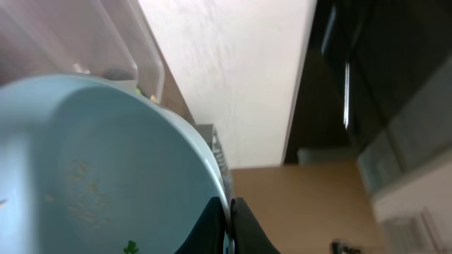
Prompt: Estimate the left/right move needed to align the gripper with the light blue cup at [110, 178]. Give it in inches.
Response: Should be 2.8 inches left.

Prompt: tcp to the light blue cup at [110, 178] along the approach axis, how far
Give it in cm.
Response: Something like 4.0 centimeters.

